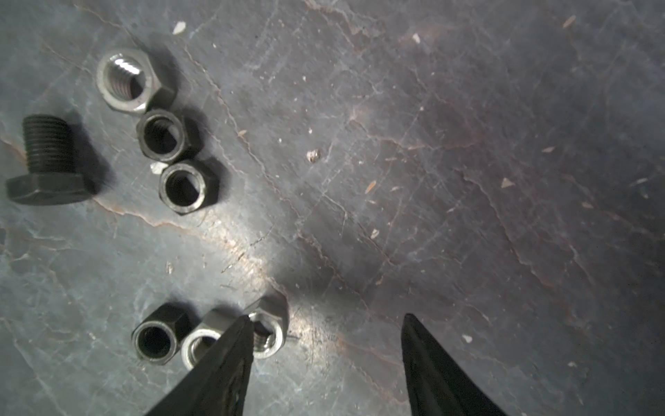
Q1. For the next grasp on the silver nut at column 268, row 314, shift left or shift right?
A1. Left, that's it.

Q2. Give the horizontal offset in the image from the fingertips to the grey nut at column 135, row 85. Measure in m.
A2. Looks like 0.086 m left.

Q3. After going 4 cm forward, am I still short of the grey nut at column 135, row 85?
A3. Yes.

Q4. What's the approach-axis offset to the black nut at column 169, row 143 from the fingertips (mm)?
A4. Around 46 mm to go.

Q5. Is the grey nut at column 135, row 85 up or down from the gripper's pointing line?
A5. To aim directly at the grey nut at column 135, row 85, the end effector must shift, in its own frame, up.

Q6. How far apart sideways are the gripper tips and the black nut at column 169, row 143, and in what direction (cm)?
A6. 7.1 cm left to line up with the black nut at column 169, row 143.

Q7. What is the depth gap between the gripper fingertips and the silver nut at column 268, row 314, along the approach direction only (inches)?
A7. About 0.5 in.

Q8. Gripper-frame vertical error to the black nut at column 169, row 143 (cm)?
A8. The gripper's vertical error to the black nut at column 169, row 143, expressed in its own frame, is 6.0 cm up.

